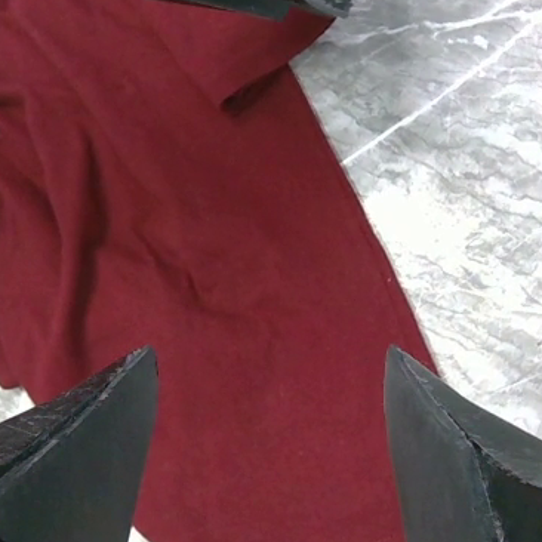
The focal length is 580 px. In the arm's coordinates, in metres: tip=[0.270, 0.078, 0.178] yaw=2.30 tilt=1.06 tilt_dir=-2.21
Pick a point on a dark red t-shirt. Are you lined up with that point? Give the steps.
Dark red t-shirt: at (96, 172)
Where the gripper would land if lowered vertically: (390, 371)
Error right in the picture: about -0.185 m
Error up in the picture: about 0.128 m
Picture right, in the arm's axes = (cos(yaw), sin(yaw)) = (cos(2.30), sin(2.30)) = (-0.666, 0.746)
Picture up, in the arm's axes = (-sin(yaw), cos(yaw)) = (-0.746, -0.666)
Move = error right * picture right + error up * picture up = -0.185 * (-0.666, 0.746) + 0.128 * (-0.746, -0.666) = (0.028, -0.223) m
New position = tip + move = (0.270, 0.078) + (0.028, -0.223) = (0.298, -0.145) m
Length of the move = sqrt(0.028^2 + (-0.223)^2) = 0.225 m
Lined up (within 0.02 m)? 0.225 >= 0.02, so no
